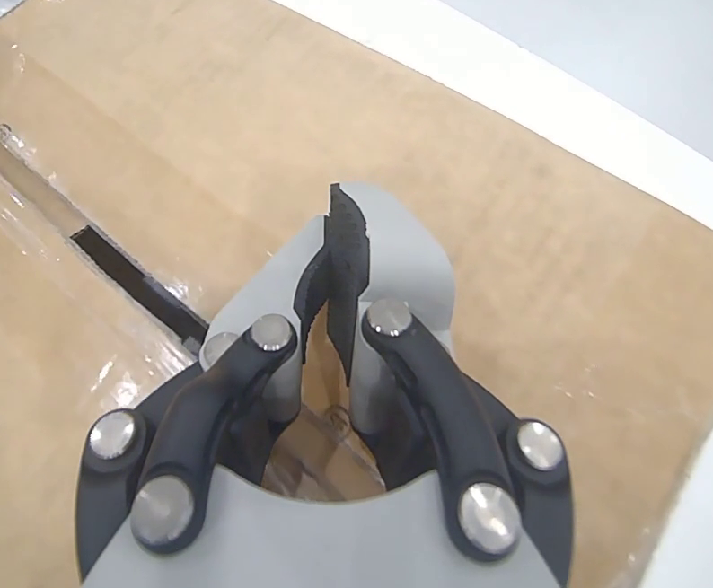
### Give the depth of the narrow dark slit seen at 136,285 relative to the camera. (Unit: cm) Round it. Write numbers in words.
thirteen centimetres

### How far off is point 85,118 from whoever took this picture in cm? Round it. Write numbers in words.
fifteen centimetres

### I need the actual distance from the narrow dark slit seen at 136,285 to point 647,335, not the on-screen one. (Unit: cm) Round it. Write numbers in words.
fifteen centimetres

